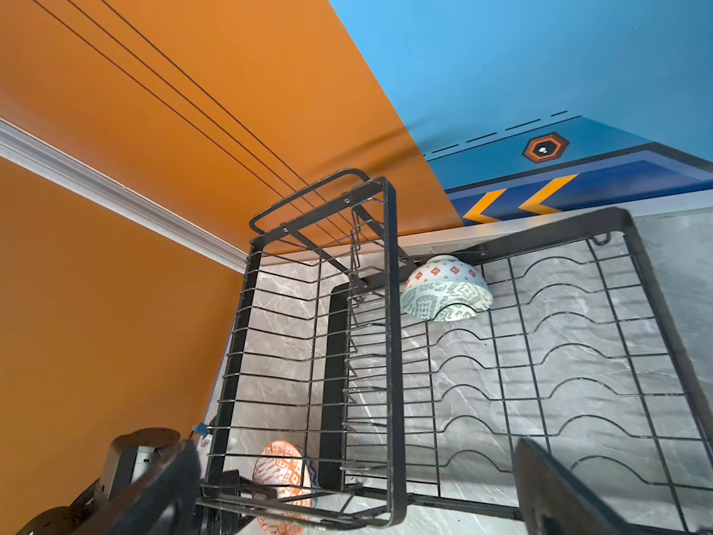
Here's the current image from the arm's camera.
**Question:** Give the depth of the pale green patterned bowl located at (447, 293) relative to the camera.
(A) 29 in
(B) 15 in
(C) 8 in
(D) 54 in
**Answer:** (B)

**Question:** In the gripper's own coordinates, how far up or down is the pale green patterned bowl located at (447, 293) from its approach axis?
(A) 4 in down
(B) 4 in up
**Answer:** (A)

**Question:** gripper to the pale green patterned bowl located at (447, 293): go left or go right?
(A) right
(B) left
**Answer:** (A)

